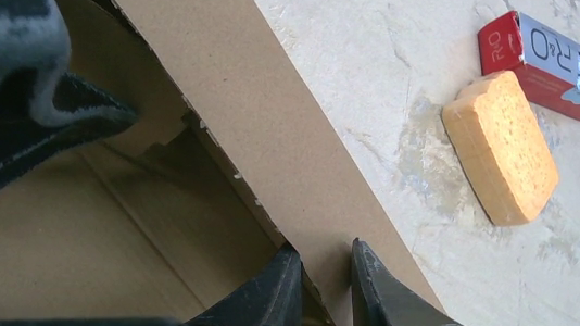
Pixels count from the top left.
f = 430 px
**Question:** Give the horizontal offset in the image from the fingertips to the box at <564, 77>. Use a full sentence.
**Answer:** I need to move sideways to line up with the box at <564, 77>, and the move is 8.1 inches to the right.

**Question:** Would the gripper still be short of the box at <564, 77> after advancing 5 inches in the direction it points?
**Answer:** yes

